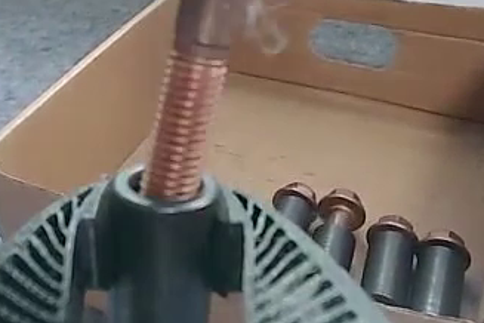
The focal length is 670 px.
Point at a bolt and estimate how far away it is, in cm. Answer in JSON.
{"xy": [293, 199], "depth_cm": 27.6}
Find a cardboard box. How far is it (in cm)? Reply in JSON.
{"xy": [428, 135], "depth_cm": 33.9}
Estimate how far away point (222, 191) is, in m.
0.12
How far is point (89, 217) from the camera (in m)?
0.11
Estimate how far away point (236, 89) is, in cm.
38.3
